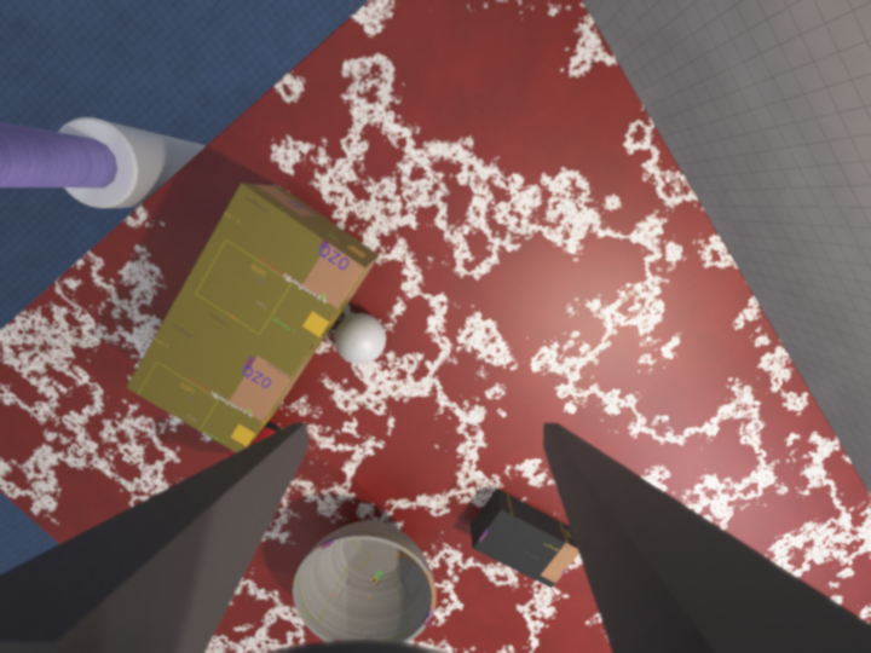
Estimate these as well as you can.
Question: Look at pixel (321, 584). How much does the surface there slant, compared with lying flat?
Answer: 60 degrees

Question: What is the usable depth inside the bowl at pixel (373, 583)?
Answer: 0.075 m

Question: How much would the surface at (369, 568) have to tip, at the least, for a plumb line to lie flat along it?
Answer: 88 degrees

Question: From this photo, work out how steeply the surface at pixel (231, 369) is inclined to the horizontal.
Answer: 0 degrees

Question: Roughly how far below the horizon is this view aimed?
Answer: 75 degrees

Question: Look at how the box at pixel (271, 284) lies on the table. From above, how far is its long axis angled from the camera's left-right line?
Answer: 55 degrees

